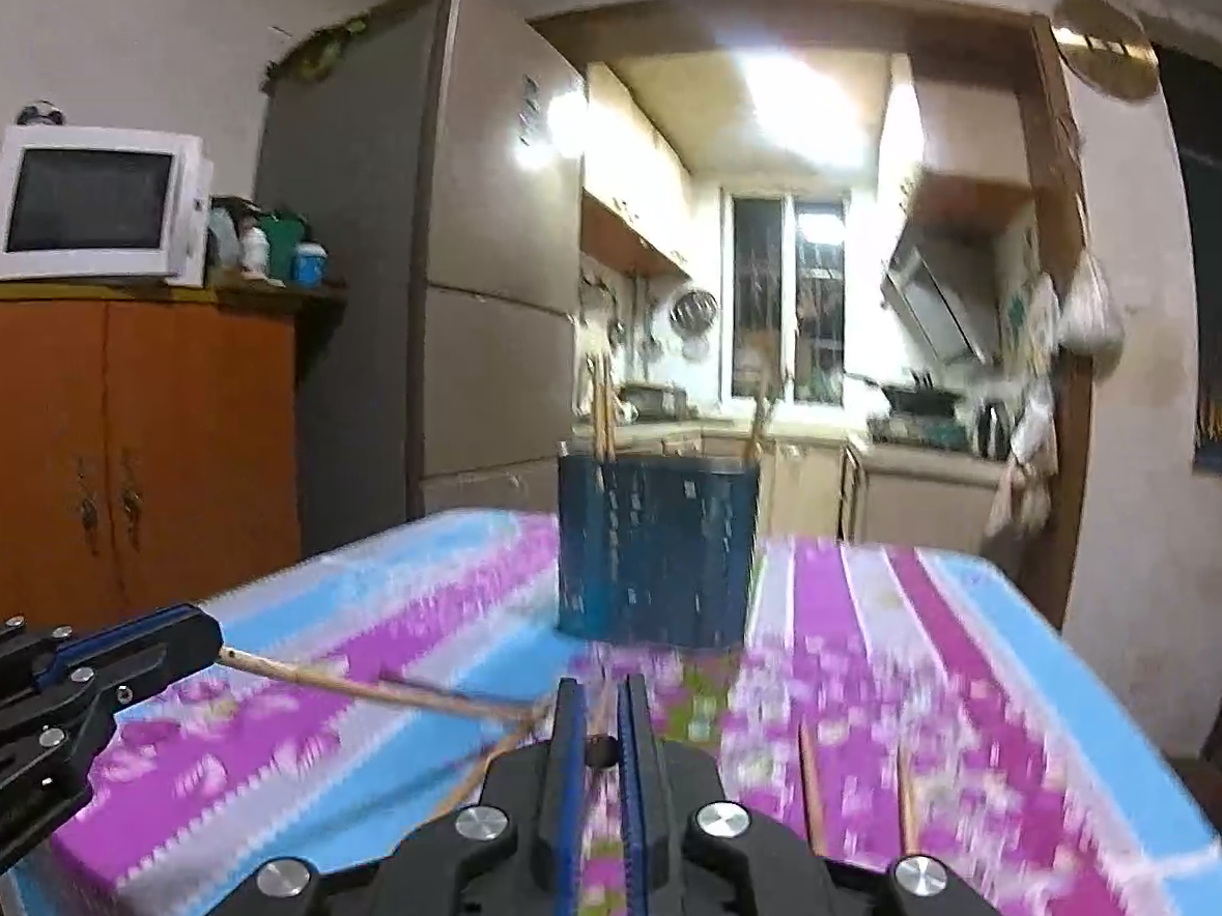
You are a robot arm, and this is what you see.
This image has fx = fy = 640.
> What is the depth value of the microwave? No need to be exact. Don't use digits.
Six hundred thirty-two millimetres.
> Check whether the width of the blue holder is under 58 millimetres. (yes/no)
No.
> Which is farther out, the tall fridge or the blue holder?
The tall fridge.
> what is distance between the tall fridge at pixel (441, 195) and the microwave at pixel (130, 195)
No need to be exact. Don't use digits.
Five hundred forty-nine millimetres.
